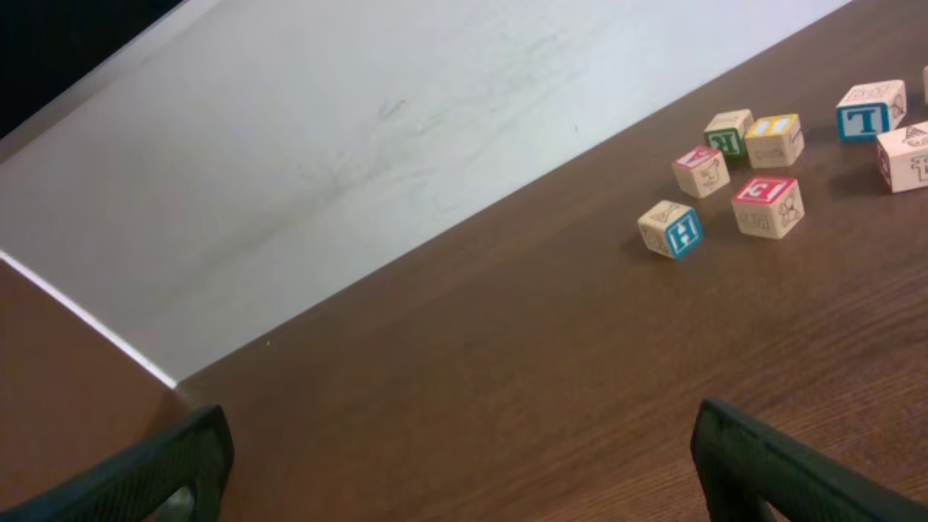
Fingers open to 9 centimetres. Is the blue-lettered block at pixel (669, 224) too wide for them?
no

Could you work out how the bird block at pixel (769, 208) must move to reach the blue-lettered block at pixel (669, 224), in terms of the camera's left/right, up/down and forward/back?
5 centimetres left, 1 centimetre down, 4 centimetres forward

If the pale block at pixel (701, 168) marks the destination, how far should the blue-lettered block at pixel (669, 224) travel left/right, up/down and forward/back as the camera sees it?
4 centimetres right, 5 centimetres up, 4 centimetres forward

